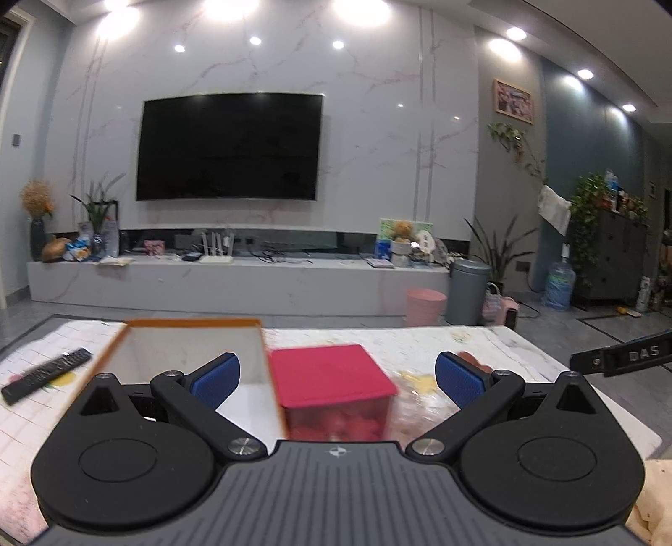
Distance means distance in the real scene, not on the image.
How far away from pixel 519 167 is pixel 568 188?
2.208 feet

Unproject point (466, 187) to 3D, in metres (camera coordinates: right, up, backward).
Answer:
(0.946, 0.703, -2.125)

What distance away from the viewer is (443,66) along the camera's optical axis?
1842 mm

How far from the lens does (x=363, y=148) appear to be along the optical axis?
1.935 meters

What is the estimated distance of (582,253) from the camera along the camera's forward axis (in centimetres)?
228.3

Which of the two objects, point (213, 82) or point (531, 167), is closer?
point (213, 82)

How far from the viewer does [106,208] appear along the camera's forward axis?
1.680 m

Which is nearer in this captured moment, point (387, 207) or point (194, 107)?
point (194, 107)

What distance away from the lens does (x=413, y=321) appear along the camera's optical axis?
5.522 ft

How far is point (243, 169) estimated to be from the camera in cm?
176.5

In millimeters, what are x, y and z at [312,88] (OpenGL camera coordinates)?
(-167, 1259, -1777)

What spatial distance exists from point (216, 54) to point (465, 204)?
6.846 feet

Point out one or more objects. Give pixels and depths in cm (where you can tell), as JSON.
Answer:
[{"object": "open orange box", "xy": [191, 336], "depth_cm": 44.3}, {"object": "table", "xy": [504, 349], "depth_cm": 66.7}, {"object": "red-lidded container", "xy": [334, 389], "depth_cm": 30.0}, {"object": "remote", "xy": [46, 375]}]

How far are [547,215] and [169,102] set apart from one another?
2988 mm

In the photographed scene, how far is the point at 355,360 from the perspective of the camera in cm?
35.8

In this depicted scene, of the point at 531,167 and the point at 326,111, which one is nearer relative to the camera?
the point at 326,111

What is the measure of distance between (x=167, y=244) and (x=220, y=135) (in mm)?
804

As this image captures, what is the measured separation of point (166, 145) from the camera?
5.366ft
